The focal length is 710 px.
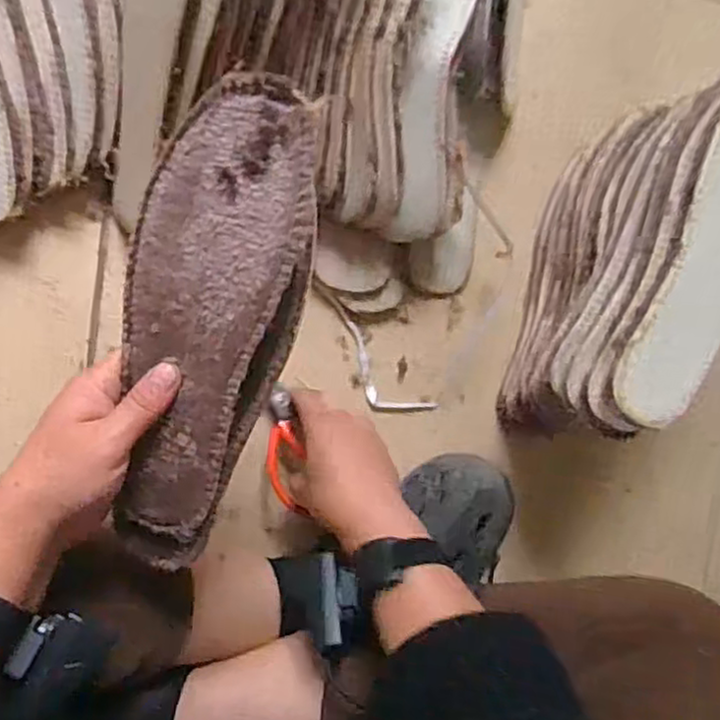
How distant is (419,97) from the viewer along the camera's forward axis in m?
0.570

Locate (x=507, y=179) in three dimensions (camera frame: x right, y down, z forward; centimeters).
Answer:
(12.4, -15.1, 68.9)

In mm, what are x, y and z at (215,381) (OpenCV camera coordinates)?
(-79, 13, 379)

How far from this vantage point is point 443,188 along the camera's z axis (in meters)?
0.588

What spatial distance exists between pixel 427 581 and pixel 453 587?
0.056 feet

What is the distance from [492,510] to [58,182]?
0.414 metres

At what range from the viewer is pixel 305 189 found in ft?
1.220

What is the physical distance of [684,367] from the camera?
0.511 m

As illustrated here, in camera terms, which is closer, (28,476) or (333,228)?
(28,476)

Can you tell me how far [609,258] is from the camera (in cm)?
55.8

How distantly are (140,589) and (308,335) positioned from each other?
0.271m

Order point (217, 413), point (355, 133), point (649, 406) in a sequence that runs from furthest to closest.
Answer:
point (355, 133), point (649, 406), point (217, 413)

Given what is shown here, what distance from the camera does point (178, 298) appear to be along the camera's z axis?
37.3 centimetres

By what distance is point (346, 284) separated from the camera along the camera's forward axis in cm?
62.0

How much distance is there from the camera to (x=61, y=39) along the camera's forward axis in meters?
0.535

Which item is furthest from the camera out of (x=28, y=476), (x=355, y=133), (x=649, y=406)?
(x=355, y=133)

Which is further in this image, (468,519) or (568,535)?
(568,535)

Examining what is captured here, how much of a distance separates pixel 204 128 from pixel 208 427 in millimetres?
150

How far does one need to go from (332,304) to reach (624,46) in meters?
0.340

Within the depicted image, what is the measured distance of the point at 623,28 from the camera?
0.712 meters

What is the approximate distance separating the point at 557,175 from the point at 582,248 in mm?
114

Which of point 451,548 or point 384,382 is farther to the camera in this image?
point 384,382

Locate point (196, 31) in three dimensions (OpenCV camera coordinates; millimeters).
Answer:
(-107, -201, 480)
